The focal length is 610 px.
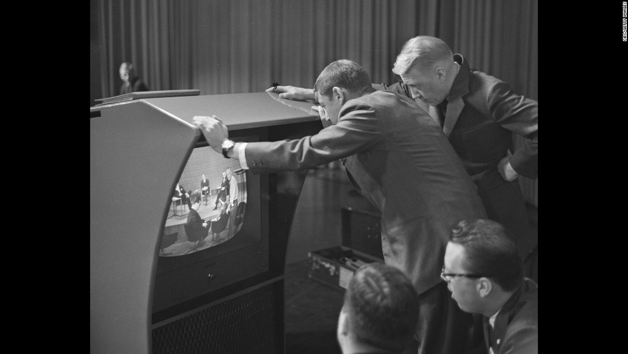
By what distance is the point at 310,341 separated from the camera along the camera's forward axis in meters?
2.26

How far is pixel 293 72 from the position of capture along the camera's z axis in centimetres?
203

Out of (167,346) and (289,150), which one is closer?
(289,150)

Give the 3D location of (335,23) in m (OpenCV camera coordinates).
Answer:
(0.07, -0.49, 1.94)

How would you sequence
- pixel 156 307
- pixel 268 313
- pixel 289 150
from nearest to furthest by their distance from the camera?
1. pixel 289 150
2. pixel 156 307
3. pixel 268 313

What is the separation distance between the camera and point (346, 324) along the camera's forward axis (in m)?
1.36

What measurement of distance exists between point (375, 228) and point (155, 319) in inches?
39.7

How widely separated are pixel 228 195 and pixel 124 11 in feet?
2.36

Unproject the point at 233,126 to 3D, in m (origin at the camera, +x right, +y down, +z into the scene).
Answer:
(-0.23, -0.14, 1.76)

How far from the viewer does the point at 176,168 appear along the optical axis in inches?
66.8

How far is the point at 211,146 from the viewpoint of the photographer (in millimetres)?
1725

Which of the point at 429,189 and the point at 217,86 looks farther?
the point at 217,86

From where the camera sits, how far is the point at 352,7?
193 centimetres

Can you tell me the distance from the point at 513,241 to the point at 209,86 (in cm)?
114

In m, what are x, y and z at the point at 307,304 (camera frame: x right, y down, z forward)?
(-0.03, 0.52, 2.50)

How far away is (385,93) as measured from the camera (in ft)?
5.85

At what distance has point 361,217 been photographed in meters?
2.70

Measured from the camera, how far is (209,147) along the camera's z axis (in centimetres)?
195

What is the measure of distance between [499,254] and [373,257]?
0.91 metres

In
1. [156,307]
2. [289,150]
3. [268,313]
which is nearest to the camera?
[289,150]

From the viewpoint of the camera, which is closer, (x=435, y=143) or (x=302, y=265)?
(x=435, y=143)

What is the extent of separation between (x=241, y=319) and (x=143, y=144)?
837 millimetres

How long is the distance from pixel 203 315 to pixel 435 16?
4.14 feet
